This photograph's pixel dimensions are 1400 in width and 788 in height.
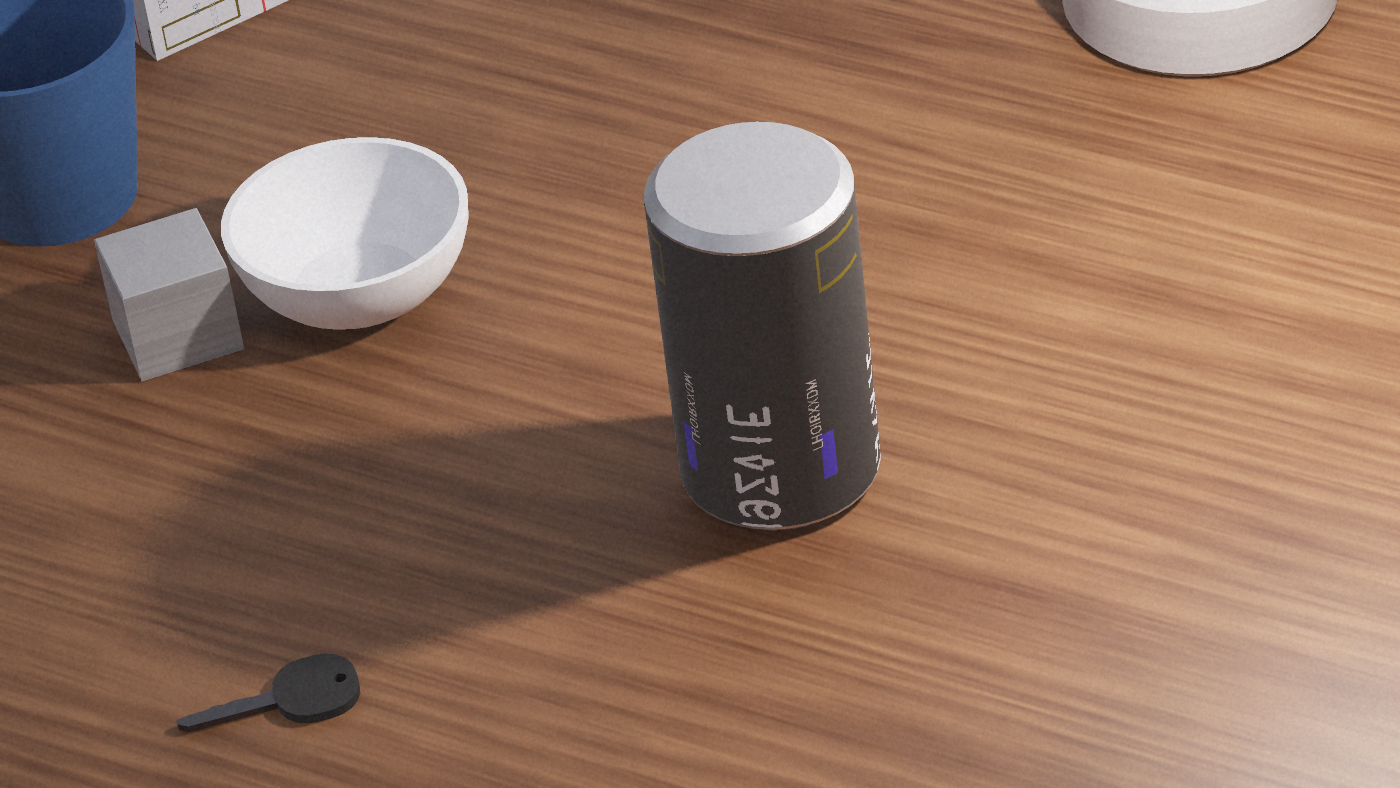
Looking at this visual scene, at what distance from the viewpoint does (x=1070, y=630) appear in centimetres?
141.5

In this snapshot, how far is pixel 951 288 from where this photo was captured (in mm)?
1551

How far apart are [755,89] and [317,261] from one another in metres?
0.178

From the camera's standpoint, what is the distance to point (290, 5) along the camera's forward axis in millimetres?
1722

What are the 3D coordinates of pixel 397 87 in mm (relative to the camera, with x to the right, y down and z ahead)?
(-112, -114, 1674)

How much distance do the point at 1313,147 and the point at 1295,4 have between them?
59 mm

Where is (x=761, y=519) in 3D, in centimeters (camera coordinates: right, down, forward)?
(2.0, 4.0, 145.6)

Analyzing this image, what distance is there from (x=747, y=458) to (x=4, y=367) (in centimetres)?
28.9

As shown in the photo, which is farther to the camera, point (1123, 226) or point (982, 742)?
point (1123, 226)

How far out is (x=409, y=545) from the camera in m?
1.476

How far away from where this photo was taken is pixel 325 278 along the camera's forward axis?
5.194 ft

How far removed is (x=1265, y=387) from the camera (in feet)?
4.904

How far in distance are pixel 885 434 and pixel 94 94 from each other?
0.309m

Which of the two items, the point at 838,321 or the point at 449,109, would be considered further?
the point at 449,109

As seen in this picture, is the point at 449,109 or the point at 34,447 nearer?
the point at 34,447

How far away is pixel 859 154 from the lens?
161.4 cm

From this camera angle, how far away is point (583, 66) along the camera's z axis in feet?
5.486
